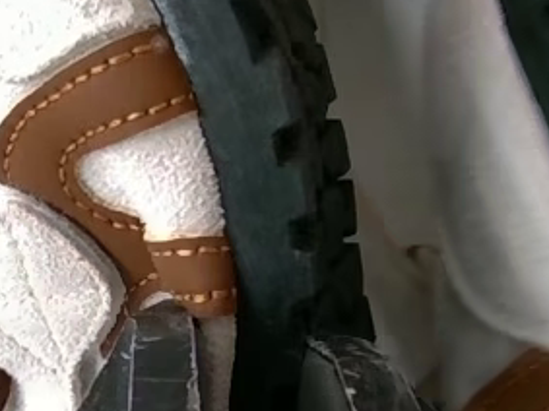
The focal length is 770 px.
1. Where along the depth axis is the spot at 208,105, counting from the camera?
About 9.3 cm.
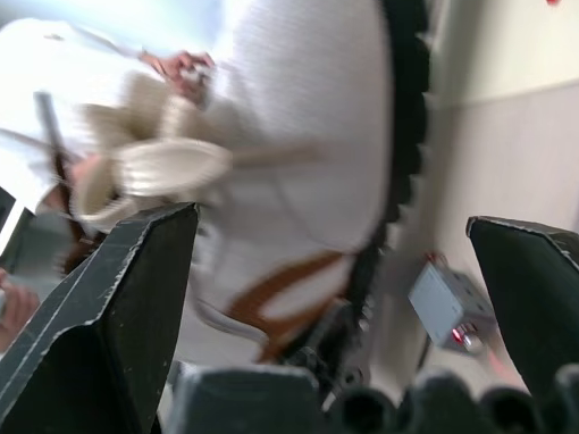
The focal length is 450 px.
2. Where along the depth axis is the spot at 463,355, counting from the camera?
About 32.0 cm.
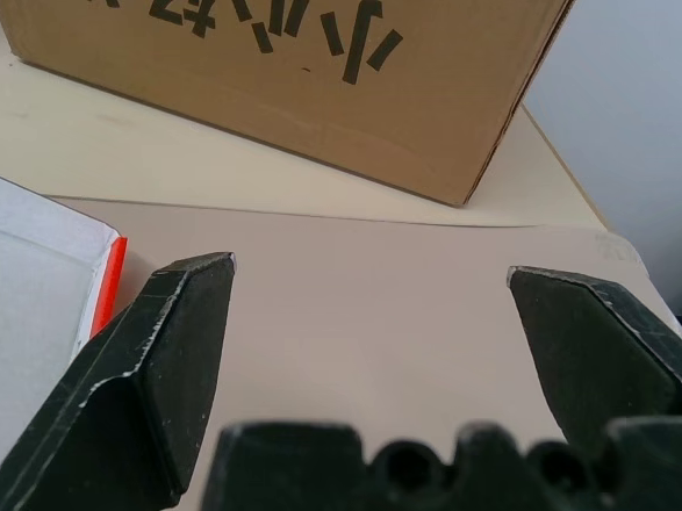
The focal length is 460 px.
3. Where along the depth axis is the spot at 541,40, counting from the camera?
About 22.6 cm.
